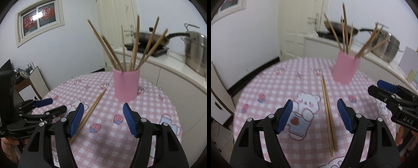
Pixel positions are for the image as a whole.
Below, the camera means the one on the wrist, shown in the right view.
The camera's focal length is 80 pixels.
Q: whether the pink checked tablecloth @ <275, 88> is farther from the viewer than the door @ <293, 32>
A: nope
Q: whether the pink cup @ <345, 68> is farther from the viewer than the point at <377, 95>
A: yep
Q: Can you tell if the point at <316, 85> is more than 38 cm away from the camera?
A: nope
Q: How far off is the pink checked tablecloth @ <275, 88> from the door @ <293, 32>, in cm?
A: 123.0 cm
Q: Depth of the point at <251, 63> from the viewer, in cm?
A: 110.2 cm
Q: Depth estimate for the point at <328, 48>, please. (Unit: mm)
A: 513 mm
